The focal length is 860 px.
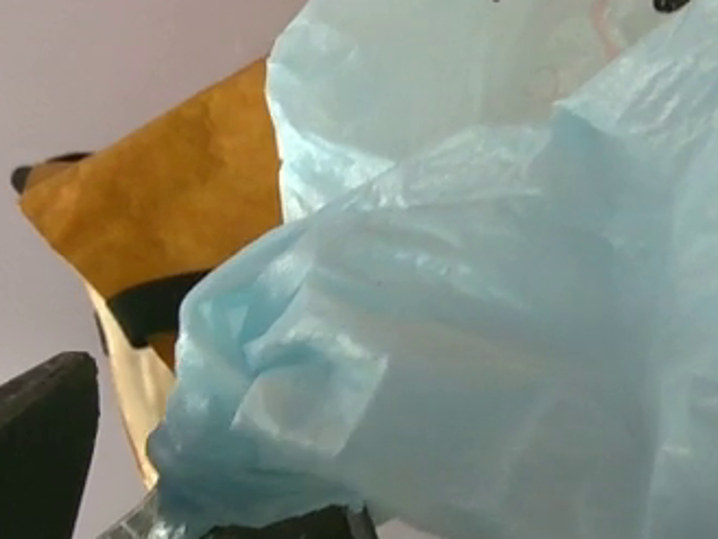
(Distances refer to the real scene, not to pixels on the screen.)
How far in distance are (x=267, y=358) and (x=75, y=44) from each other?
28.25 inches

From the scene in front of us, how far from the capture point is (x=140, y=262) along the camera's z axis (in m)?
0.42

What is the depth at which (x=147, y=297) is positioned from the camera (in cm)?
39.0

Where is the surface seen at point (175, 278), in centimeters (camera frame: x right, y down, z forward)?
(-8.6, 0.4, 39.9)

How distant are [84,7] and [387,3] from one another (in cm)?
65.9

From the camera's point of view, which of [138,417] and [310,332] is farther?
[138,417]

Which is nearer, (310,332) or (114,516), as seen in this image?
(310,332)

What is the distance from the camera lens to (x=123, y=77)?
74.9 cm

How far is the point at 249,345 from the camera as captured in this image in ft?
0.32

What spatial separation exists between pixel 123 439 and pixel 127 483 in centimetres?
3.8

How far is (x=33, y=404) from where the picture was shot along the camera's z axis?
118 millimetres

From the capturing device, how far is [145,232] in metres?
0.44

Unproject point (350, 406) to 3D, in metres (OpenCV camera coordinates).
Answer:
(-0.001, 0.013, 0.081)

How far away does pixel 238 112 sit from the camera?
0.47m

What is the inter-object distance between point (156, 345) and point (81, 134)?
41.4cm

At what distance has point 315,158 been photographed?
0.15 m

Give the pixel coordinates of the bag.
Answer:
(673,258)
